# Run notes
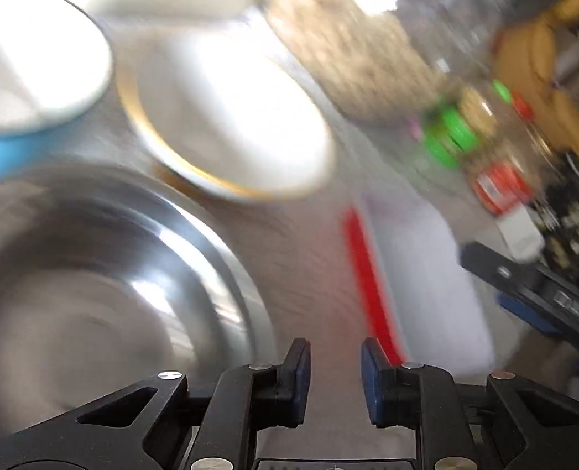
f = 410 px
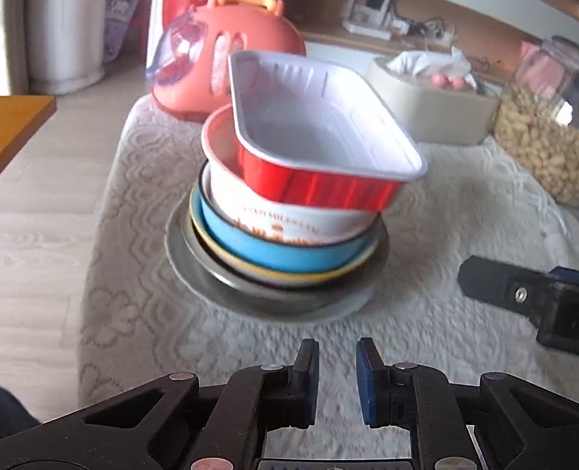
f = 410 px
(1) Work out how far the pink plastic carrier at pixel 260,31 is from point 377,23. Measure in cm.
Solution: Roughly 164.8 centimeters
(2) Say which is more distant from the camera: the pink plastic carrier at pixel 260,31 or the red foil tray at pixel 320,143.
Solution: The pink plastic carrier
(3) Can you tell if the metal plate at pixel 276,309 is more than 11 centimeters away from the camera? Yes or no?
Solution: Yes
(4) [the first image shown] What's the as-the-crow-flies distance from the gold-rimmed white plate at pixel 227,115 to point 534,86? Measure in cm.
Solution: Roughly 134.1 centimeters
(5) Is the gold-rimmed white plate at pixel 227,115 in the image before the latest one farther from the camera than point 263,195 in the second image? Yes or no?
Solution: Yes
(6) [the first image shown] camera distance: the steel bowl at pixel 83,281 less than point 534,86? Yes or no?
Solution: Yes
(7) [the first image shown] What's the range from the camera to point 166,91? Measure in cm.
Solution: Roughly 27.9 centimeters
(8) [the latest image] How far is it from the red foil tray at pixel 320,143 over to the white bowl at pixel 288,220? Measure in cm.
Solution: Roughly 7.8 centimeters
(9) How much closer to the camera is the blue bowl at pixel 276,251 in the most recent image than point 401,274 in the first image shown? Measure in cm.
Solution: 10.0 centimeters
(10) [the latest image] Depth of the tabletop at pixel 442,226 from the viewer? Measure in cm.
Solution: Roughly 47.8 centimeters
